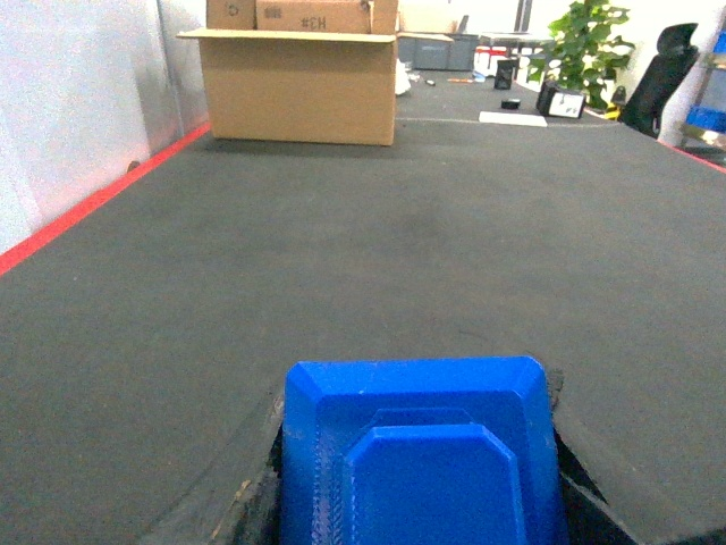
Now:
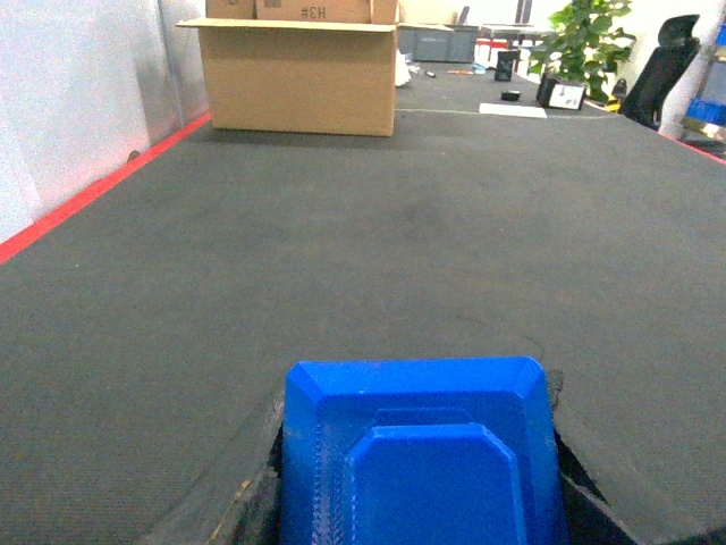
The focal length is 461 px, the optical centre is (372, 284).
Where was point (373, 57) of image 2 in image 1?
[374, 67]
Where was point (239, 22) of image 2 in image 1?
[240, 32]
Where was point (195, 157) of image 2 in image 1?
[195, 167]
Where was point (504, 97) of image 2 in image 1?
[504, 105]
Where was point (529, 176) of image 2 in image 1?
[529, 186]
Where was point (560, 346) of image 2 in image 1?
[564, 361]
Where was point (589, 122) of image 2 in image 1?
[589, 130]
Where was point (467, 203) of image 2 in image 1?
[468, 214]
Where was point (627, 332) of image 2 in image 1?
[631, 346]
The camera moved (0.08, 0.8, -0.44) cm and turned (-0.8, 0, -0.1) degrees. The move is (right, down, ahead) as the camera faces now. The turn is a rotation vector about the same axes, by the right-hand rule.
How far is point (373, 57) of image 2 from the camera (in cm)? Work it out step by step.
Match in image 1: (374, 67)
Lens distortion: small
With the camera's turn undone = (374, 67) rotated by (0.8, 0, 0.1) degrees = (374, 59)
Disparity in y = 59 − 57 = 2 px, too small to triangulate
Estimated depth ≈ 105.3 cm
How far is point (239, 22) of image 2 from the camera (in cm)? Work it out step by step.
Match in image 1: (240, 32)
Lens distortion: small
With the camera's turn undone = (240, 32) rotated by (0.8, 0, 0.1) degrees = (239, 23)
Disparity in y = 23 − 22 = 1 px, too small to triangulate
Estimated depth ≈ 101.5 cm
